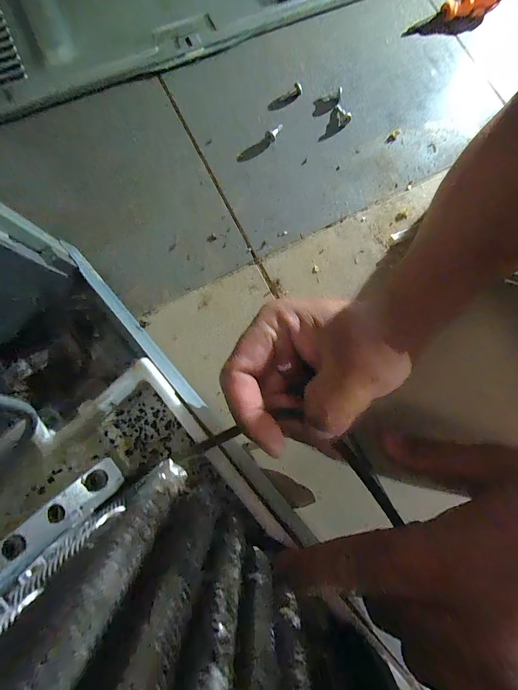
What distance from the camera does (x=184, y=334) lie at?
258mm

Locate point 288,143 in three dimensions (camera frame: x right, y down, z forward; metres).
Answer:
(0.028, -0.197, 0.269)

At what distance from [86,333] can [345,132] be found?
298 mm

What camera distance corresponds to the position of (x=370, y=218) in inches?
10.47

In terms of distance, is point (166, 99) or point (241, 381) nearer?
point (241, 381)

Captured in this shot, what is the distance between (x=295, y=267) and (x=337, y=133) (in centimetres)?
14.4

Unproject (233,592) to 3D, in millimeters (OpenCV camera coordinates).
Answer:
(-9, 85, 117)

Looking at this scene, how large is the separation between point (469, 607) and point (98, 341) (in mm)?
260

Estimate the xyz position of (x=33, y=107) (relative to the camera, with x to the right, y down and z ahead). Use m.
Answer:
(-0.218, -0.233, 0.270)

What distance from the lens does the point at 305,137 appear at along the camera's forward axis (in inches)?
10.65

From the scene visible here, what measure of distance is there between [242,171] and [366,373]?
22.9 cm

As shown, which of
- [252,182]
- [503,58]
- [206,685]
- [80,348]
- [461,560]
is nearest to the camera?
[206,685]

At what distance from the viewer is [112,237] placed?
10.49 inches

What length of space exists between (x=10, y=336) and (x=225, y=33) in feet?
1.161

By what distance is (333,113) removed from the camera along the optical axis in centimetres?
27.1

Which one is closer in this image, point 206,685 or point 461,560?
point 206,685

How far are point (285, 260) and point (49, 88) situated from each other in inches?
11.29

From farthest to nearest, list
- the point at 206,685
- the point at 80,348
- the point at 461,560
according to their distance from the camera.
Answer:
1. the point at 80,348
2. the point at 461,560
3. the point at 206,685

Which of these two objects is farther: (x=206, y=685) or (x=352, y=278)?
(x=352, y=278)

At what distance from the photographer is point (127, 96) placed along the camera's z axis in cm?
27.6

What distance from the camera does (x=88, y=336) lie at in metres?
0.241

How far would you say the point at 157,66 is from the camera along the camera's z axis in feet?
0.901

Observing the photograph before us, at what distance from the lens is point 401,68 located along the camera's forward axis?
0.277 m
